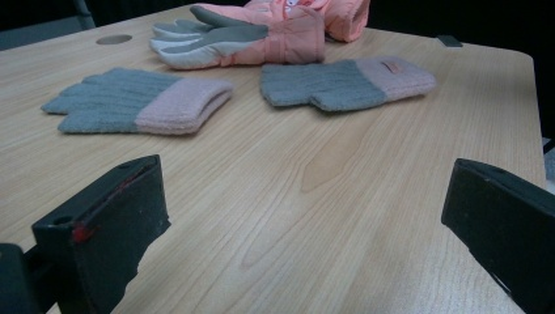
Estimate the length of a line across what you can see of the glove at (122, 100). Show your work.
Physical size ≈ 15.7 cm
Opposite edges: (53, 100), (224, 102)
Apparent size = √((224 - 53)² + (102 - 100)²) = 171 px
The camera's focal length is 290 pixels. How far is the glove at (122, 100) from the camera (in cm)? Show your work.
Distance = focal length × physical size / apparent size = 290 × 15.7 / 171 = 26.6 cm
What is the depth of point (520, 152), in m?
0.204
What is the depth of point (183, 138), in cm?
22.2
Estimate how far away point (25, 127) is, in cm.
23.6
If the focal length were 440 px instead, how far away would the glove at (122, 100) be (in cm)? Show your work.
Distance = focal length × physical size / apparent size = 440 × 15.7 / 171 = 40.4 cm
